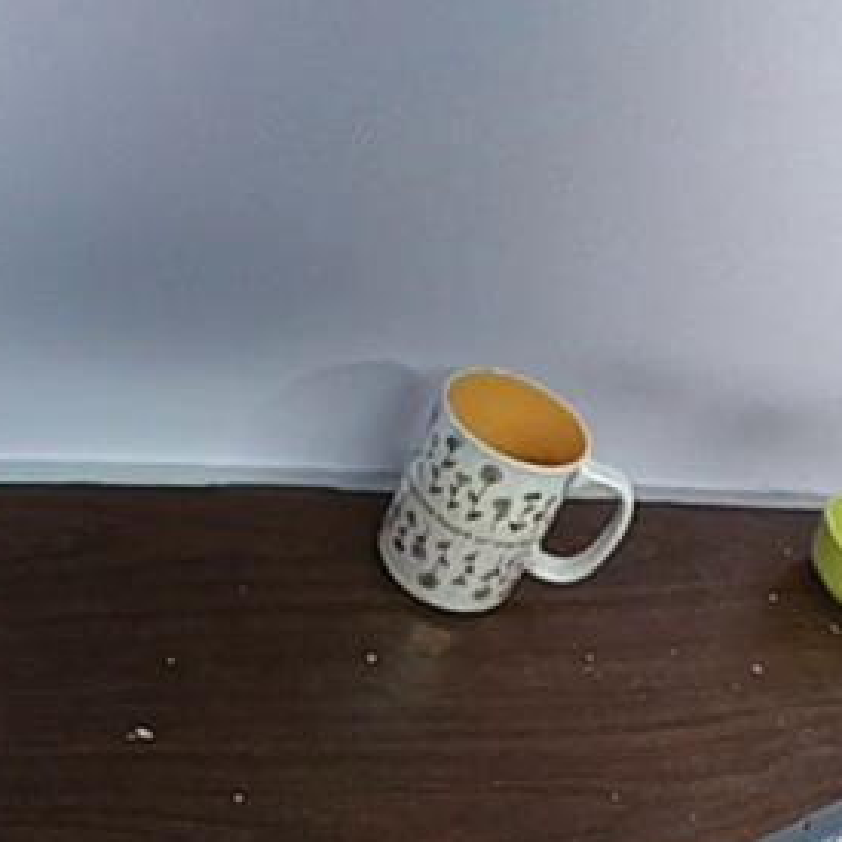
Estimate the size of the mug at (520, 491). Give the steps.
Real size ≈ 13.2 cm
Edge pixels: (465, 611), (561, 402)
Apparent size = √((561 − 465)² + (611 − 402)²) = 230 px
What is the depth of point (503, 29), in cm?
48.8
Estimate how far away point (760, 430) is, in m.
0.785
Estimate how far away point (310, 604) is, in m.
0.577
